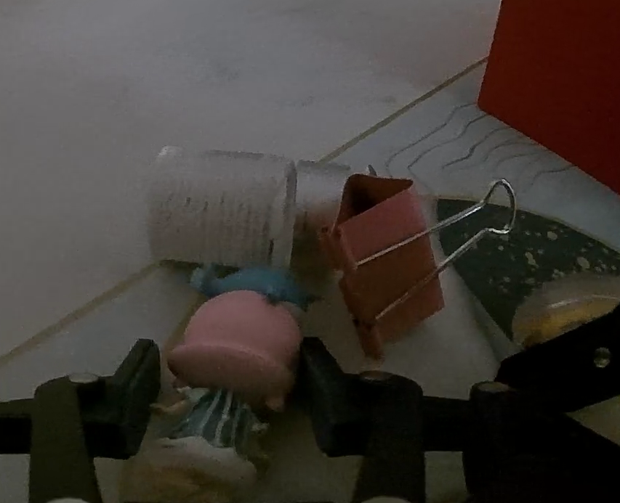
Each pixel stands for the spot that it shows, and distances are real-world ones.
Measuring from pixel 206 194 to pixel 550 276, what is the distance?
150 mm

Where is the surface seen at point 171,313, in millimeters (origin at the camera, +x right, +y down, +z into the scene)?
(-48, 22, 188)

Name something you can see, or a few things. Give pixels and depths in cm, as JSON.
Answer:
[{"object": "pink figurine", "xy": [234, 356], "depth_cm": 13.6}, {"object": "binder clip", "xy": [387, 262], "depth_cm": 16.7}]

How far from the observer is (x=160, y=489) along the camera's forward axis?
4.87 inches

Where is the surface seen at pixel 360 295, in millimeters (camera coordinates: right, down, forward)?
(16, 14, 168)

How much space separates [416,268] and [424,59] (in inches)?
9.23

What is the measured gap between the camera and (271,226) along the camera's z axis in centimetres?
18.2

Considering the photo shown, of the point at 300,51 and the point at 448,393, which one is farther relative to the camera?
the point at 300,51

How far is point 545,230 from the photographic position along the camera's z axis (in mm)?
243

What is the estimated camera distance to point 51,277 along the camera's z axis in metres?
0.191

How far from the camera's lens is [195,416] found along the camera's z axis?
5.27 inches

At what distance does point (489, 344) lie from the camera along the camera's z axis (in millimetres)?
196

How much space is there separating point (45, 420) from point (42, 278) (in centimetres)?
12.3

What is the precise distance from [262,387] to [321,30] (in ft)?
1.000

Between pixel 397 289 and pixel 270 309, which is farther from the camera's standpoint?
pixel 397 289

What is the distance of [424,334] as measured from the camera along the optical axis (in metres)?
0.195

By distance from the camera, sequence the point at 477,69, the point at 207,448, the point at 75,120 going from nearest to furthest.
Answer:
the point at 207,448, the point at 75,120, the point at 477,69

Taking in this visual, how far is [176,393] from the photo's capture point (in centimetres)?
15.0
